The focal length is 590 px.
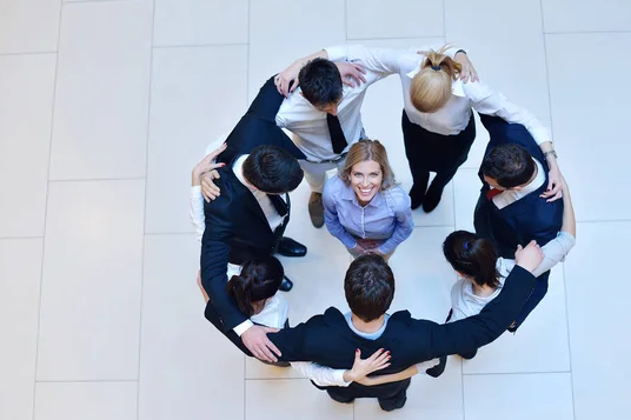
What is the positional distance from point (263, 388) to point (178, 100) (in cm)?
165

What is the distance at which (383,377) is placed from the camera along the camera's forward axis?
2027 mm

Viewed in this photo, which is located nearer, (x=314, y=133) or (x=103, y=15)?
(x=314, y=133)

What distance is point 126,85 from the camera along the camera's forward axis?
11.1 ft

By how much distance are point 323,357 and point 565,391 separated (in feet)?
5.07

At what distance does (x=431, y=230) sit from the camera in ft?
10.0

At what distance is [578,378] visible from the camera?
2.84 meters

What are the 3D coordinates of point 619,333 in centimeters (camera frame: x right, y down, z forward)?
(152, 62, 288)

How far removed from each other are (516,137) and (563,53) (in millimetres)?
1330

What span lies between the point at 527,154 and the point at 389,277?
656 mm

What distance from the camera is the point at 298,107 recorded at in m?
2.32

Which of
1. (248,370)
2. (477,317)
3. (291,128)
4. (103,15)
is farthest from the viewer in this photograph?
(103,15)

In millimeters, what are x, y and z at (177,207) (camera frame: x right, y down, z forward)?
(-748, -12, 3187)

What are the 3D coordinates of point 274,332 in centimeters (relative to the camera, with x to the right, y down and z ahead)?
(-15, 44, 210)

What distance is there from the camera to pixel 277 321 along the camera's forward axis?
2.31 metres

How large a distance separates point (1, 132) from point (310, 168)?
1.92 metres

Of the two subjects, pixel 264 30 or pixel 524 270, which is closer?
pixel 524 270

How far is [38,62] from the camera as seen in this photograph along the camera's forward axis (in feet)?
11.4

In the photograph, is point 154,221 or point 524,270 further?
point 154,221

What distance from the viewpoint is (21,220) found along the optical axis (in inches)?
128

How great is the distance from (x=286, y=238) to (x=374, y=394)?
3.17 feet

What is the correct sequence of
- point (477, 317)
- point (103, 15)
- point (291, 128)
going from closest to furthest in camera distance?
point (477, 317) → point (291, 128) → point (103, 15)

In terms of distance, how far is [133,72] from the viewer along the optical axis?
134 inches
